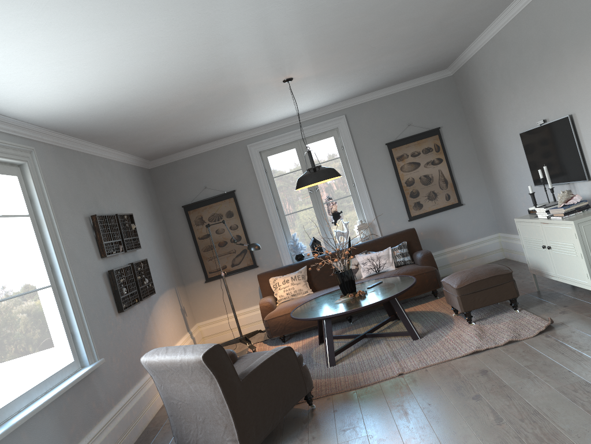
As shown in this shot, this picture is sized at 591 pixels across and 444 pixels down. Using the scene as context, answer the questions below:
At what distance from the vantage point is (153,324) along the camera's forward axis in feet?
18.5

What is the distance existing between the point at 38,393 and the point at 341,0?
330 centimetres

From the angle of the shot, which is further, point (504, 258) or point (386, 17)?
point (504, 258)

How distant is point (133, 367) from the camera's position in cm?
480

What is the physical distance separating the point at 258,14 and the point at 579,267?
10.3 ft

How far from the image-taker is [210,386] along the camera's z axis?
10.7 feet

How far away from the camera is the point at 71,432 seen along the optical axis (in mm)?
3515

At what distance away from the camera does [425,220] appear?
7.18 meters

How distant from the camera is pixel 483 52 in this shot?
593 cm

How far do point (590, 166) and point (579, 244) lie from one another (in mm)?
884

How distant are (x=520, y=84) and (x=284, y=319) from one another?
3.59 metres

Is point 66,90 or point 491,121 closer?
point 66,90

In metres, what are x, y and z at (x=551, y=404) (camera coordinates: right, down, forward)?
(1.44, 1.04, 2.88)

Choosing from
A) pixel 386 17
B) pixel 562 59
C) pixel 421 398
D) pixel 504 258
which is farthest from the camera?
pixel 504 258

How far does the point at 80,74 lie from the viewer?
339cm

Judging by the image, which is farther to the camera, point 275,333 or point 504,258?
point 504,258

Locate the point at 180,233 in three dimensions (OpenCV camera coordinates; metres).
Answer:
(-1.63, 0.22, 7.27)

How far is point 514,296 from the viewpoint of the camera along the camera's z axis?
4570 mm

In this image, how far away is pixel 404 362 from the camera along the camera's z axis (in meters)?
4.22

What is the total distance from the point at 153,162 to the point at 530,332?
5.27 metres

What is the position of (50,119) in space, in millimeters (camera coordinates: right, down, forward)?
(-1976, -795, 4128)

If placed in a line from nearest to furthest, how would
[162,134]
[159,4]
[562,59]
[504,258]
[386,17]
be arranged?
1. [159,4]
2. [386,17]
3. [562,59]
4. [162,134]
5. [504,258]

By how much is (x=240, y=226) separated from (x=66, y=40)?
14.8 ft
